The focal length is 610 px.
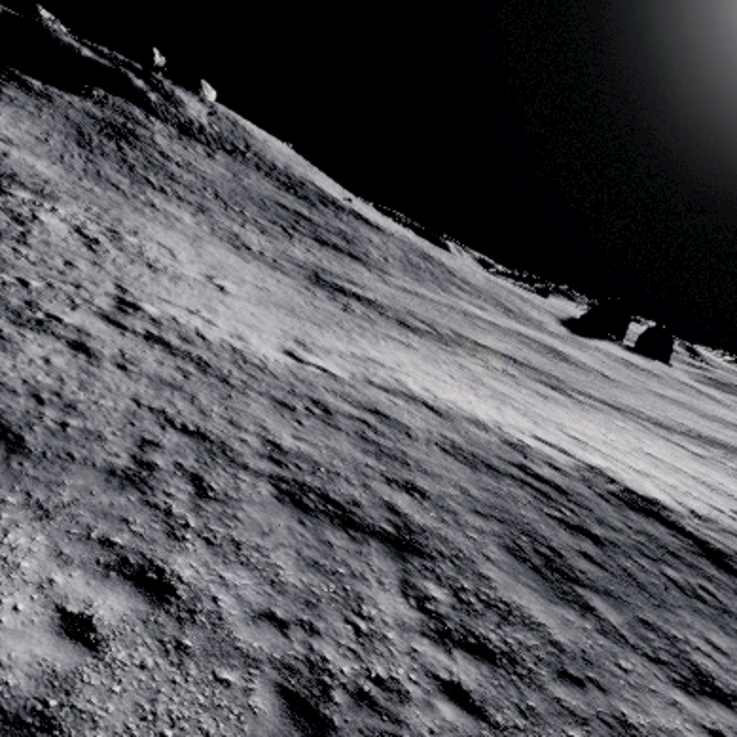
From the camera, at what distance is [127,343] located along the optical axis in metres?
13.7

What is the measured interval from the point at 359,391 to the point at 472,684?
10530mm

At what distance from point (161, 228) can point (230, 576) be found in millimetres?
27565

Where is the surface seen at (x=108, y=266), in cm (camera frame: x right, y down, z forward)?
(-847, -320, 2064)

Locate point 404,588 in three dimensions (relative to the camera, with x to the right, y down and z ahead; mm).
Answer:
(508, 3096, 8147)

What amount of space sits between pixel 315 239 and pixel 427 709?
152 feet

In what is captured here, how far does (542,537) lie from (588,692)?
4.20 meters

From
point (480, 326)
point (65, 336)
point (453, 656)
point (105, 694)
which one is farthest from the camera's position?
point (480, 326)

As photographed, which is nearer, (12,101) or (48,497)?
(48,497)

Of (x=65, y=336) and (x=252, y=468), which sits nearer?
(x=252, y=468)

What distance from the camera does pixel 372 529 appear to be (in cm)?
938

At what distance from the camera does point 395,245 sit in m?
66.0

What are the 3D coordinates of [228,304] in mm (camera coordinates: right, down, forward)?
(-4905, -2128, 21914)

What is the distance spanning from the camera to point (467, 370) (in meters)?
26.5

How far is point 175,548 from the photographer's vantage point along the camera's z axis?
7.18 metres

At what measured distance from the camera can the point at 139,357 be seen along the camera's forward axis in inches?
517

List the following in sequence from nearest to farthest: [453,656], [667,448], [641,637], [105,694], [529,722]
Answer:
1. [105,694]
2. [529,722]
3. [453,656]
4. [641,637]
5. [667,448]

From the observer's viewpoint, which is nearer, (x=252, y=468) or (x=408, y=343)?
(x=252, y=468)

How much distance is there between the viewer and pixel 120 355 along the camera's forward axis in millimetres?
12835

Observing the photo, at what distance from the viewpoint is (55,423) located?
9.04 m

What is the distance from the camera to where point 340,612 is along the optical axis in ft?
23.3

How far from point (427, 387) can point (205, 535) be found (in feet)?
43.8

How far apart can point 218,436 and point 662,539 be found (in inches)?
410
